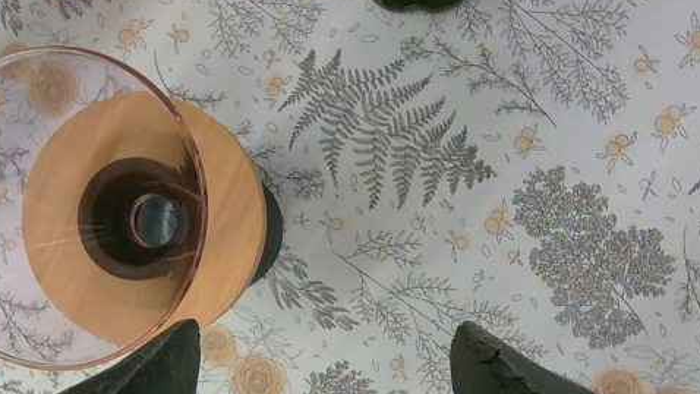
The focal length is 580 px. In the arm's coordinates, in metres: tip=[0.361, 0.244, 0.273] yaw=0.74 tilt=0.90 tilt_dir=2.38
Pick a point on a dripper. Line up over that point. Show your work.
Dripper: at (107, 214)
Where the gripper would land: (357, 296)
Error right in the image: about -0.117 m
Error up in the image: about 0.046 m
Image right, in the arm's axes = (cos(yaw), sin(yaw)) = (cos(0.74), sin(0.74)) = (0.738, 0.674)
Image up, in the arm's axes = (-sin(yaw), cos(yaw)) = (-0.674, 0.738)
Move = error right * image right + error up * image up = -0.117 * (0.738, 0.674) + 0.046 * (-0.674, 0.738) = (-0.117, -0.045) m
Target = tip + move = (0.361, 0.244) + (-0.117, -0.045) = (0.244, 0.199) m
Length of the move = sqrt((-0.117)^2 + (-0.045)^2) = 0.125 m
Lined up before moving (within 0.02 m)? 0.125 >= 0.02, so no
